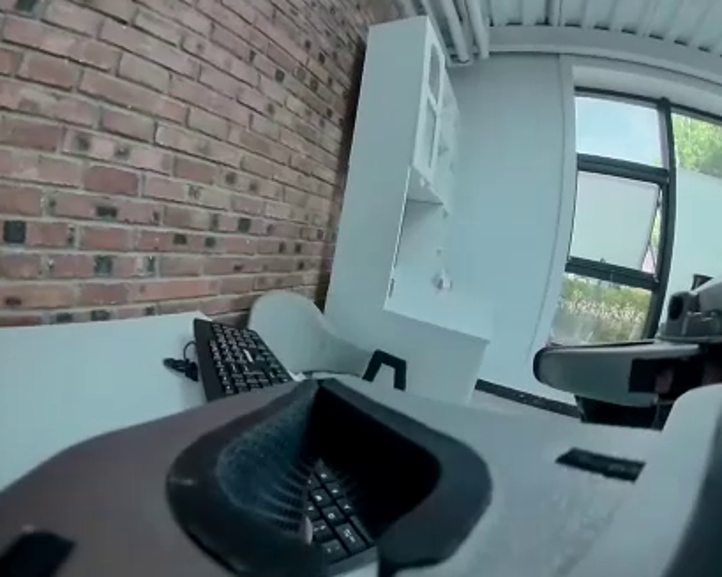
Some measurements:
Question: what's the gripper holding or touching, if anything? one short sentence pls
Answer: Black keys are visible through the gripper's opening, but it's not clear whether it's touching them.

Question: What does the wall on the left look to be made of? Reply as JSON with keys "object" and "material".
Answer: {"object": "left wall", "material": "brick"}

Question: Which object has the greater depth, point (306, 253) or the keyboard at (237, 355)?
Answer: point (306, 253)

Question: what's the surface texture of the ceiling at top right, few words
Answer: ridged, with parallel ribs

